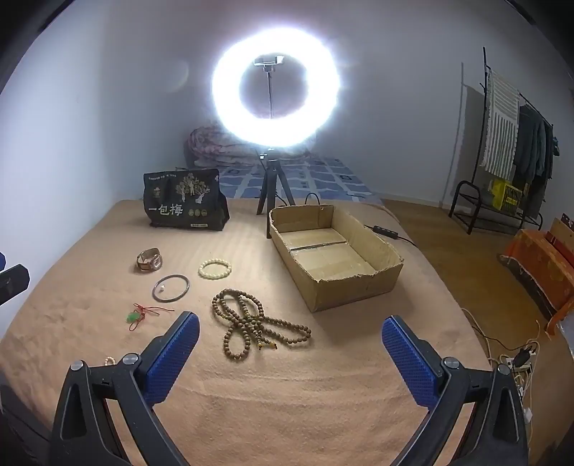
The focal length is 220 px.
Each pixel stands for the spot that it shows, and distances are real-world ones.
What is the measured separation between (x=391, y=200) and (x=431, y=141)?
0.701m

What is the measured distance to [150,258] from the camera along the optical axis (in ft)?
1.338

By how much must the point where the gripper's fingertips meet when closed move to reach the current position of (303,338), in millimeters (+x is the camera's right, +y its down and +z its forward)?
(18, 81, 142)

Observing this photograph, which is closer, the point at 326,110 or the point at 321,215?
the point at 326,110

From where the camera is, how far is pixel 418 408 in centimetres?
17.9

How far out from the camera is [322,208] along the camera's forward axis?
0.518 m

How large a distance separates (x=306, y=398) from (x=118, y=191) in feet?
2.932

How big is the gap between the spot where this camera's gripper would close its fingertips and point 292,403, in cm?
15.3

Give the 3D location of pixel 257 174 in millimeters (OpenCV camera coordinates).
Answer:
(-156, -364, 1032)

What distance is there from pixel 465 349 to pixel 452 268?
3.234ft

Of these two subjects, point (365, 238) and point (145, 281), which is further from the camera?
point (365, 238)

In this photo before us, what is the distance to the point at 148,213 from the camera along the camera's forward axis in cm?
51.1

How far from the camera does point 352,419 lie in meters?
0.181

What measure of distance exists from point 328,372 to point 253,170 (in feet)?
3.517

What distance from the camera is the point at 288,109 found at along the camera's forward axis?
15.88 inches

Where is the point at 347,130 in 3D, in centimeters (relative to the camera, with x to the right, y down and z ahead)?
(46.4, -94.1, 152.6)

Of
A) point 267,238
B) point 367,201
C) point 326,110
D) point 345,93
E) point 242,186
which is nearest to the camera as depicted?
point 326,110

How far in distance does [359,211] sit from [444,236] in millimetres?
1109

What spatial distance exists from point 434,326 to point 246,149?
1223 millimetres

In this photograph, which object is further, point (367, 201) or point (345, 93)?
point (345, 93)

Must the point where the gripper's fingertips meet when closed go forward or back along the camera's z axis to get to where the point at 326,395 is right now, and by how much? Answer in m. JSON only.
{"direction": "forward", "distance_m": 0.080}

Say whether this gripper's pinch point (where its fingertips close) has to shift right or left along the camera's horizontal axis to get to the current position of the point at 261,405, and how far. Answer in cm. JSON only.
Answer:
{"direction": "left", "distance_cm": 3.1}

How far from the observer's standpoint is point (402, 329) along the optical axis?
0.288ft

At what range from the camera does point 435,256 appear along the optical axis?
1089mm

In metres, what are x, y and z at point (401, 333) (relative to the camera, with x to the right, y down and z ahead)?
(0.051, 0.038, 0.085)

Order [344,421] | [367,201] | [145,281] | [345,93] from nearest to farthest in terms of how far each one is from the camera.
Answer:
[344,421] → [145,281] → [367,201] → [345,93]

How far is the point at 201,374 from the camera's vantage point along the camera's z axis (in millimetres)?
222
